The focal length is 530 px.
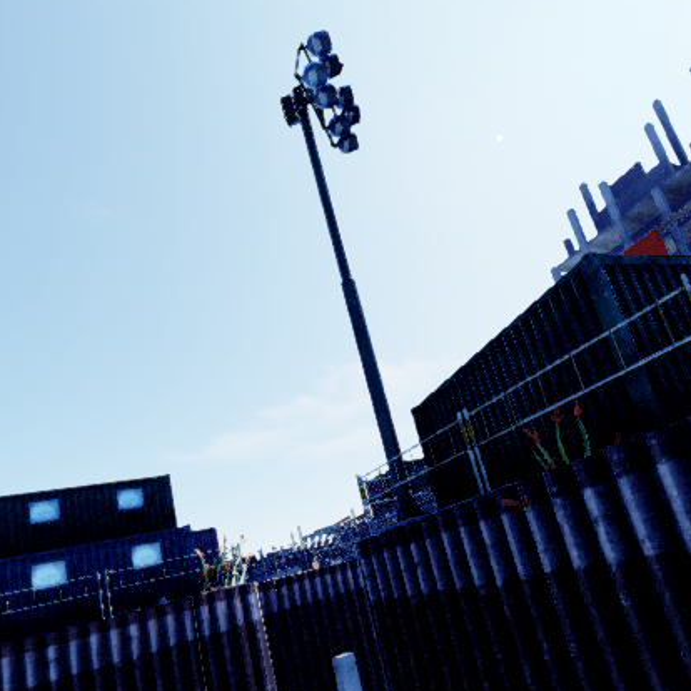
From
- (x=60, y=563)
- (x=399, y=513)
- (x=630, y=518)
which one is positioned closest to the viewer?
(x=630, y=518)

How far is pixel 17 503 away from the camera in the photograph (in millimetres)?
20011

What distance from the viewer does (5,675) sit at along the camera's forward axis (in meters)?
13.7

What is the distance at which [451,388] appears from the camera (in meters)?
10.5

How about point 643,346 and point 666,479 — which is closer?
point 666,479

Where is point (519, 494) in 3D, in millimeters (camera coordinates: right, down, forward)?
(2423, 2081, 6949)

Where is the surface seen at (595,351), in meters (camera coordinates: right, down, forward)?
(3.44, 0.11, 7.06)

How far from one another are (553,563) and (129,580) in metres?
16.2

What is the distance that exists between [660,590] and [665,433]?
5.43ft

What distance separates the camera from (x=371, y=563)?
10430 mm

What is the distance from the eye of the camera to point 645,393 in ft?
20.6

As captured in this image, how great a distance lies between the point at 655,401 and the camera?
20.5 ft

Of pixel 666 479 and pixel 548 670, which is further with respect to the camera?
pixel 548 670

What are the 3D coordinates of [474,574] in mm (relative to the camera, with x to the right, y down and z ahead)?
(1968, 3488, 7513)

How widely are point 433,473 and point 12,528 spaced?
16.4 m

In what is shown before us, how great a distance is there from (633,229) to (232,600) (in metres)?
50.3

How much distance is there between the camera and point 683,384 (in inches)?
263

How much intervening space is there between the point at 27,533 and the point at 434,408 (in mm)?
16641

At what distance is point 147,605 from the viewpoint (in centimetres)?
1781

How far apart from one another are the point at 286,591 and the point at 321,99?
17.7 metres

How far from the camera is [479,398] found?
964 cm

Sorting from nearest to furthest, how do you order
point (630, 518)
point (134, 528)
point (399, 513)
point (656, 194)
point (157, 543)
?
point (630, 518) → point (399, 513) → point (157, 543) → point (134, 528) → point (656, 194)

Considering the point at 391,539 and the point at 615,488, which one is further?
the point at 391,539
